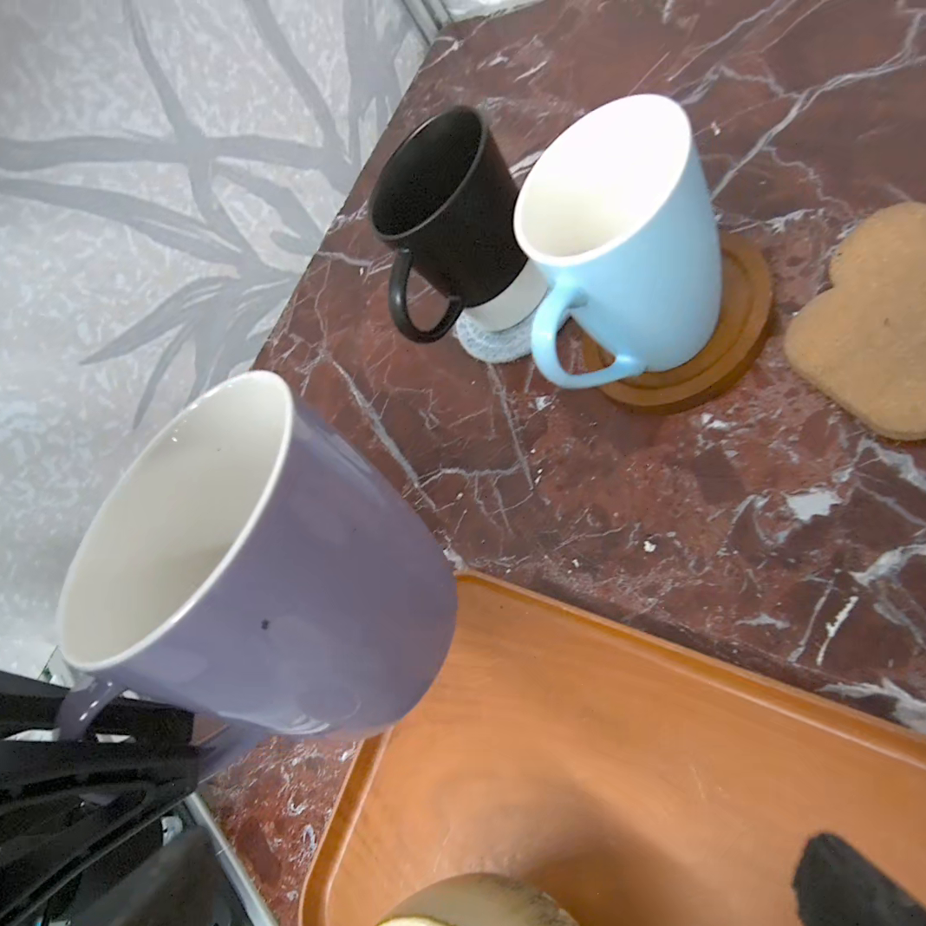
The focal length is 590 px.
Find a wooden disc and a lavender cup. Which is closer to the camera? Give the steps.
Wooden disc: pixel (722, 361), depth ≈ 31.3 cm
Lavender cup: pixel (262, 575), depth ≈ 14.2 cm
Comparison: 14.2 < 31.3
Answer: lavender cup
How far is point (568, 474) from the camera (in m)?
0.36
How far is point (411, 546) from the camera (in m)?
0.18
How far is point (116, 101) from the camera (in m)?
0.53
